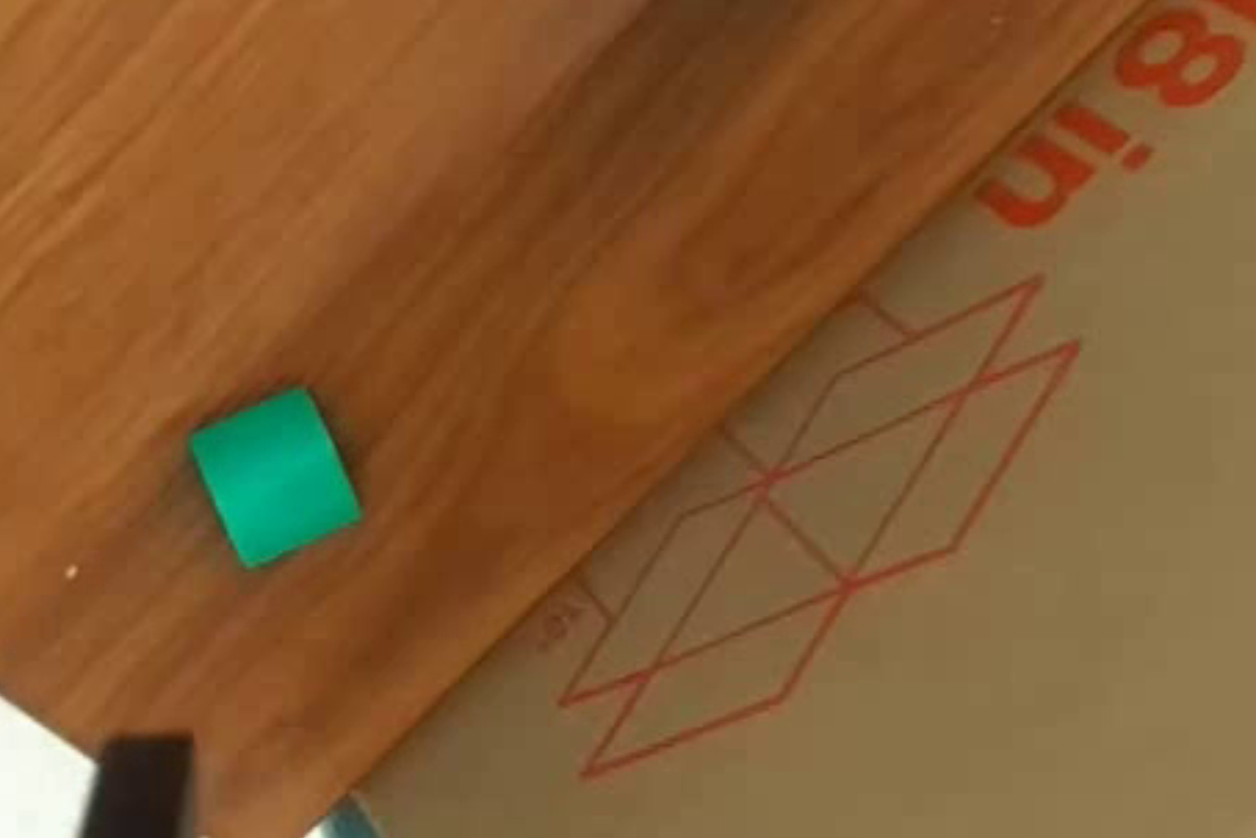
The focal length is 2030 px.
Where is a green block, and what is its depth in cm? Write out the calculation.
Location: (261, 452)
Endpoints: (245, 411), (304, 542)
Size in pixels = sqrt((304 - 245)^2 + (542 - 411)^2) = 144 px
Actual size ≈ 3.2 cm
Distance = focal length * actual size / size in pixels = 2030 * 3.2 / 144 = 45.1 cm
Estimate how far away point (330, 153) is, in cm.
44.1
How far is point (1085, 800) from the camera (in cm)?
39.5
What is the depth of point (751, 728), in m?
0.458
